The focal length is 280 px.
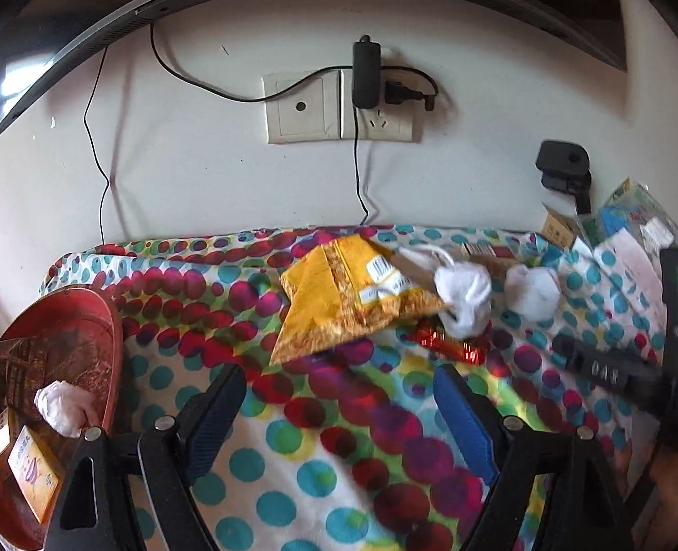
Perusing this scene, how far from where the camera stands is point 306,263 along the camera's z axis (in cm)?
24.2

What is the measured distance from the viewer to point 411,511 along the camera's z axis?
116 mm

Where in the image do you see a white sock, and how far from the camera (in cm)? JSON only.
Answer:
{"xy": [464, 292], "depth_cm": 17.0}

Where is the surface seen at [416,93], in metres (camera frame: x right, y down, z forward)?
(0.082, -0.196, 0.246)

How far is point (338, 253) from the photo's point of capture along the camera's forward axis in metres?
0.225

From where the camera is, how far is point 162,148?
28.5 centimetres

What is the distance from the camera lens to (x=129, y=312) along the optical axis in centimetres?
24.3

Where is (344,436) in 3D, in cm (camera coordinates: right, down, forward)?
(0.3, 10.4, 16.0)

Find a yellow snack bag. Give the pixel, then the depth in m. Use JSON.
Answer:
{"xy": [343, 301], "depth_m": 0.191}

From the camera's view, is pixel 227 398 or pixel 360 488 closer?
pixel 227 398

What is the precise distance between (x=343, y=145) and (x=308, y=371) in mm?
253

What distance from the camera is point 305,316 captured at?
0.197 m

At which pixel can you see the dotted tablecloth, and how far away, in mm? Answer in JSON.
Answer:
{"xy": [297, 473], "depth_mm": 138}

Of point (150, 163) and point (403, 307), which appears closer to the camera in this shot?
point (403, 307)

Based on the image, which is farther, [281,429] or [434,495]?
[281,429]

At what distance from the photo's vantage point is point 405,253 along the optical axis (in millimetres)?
213

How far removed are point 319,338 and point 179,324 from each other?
6.03 inches

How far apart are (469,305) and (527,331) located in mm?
112

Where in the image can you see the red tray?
(71, 337)

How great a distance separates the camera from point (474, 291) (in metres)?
0.167

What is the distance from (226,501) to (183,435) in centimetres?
11.2
